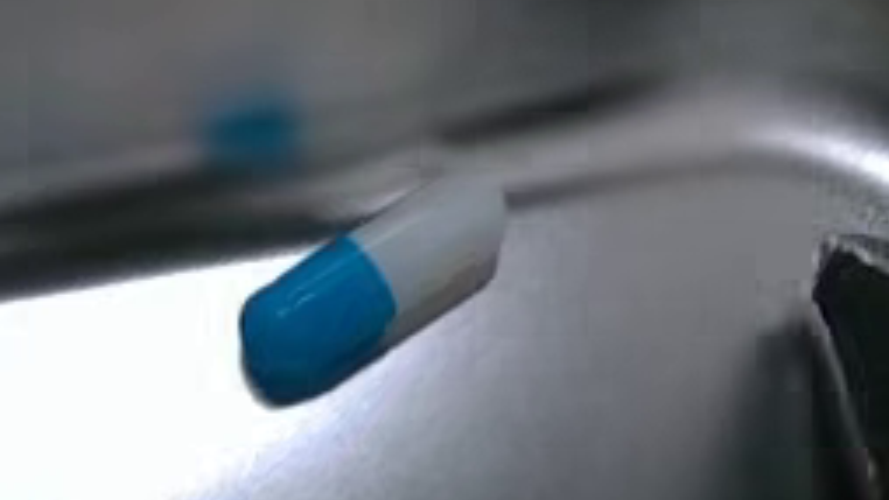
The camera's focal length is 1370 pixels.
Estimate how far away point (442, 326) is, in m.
0.104
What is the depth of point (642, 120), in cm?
10.9
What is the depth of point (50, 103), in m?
0.099
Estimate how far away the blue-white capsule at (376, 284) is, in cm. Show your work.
Physical size ≈ 2.3 cm
Opposite edges: (246, 369), (501, 203)
Apparent size = sqrt((501 - 246)^2 + (369 - 203)^2) = 304 px
Depth = focal length * physical size / apparent size = 1370 * 2.3 / 304 = 10.4 cm
